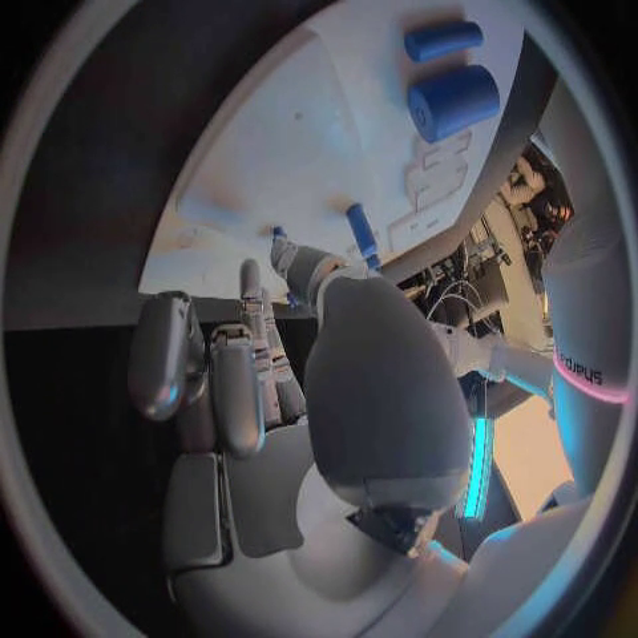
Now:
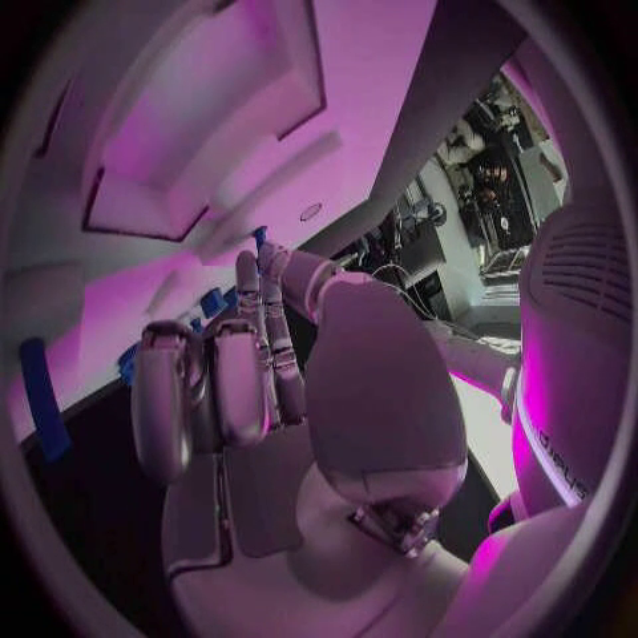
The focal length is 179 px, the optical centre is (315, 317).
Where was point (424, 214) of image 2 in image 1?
[489, 253]
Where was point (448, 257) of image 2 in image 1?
[511, 299]
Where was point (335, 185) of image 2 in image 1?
[443, 214]
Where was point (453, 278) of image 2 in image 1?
[516, 322]
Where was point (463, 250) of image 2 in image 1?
[526, 294]
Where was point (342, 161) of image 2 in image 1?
[449, 203]
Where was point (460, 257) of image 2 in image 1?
[523, 301]
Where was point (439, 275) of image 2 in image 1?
[501, 317]
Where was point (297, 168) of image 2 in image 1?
[437, 203]
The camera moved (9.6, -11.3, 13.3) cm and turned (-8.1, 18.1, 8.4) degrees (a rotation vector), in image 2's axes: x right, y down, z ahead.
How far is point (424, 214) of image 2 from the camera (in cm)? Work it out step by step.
Same point in image 1: (489, 253)
Lens distortion: too large to triangulate
Estimated depth ≈ 130.8 cm
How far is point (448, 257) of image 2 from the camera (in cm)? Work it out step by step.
Same point in image 1: (511, 299)
Lens distortion: too large to triangulate
Estimated depth ≈ 234.8 cm
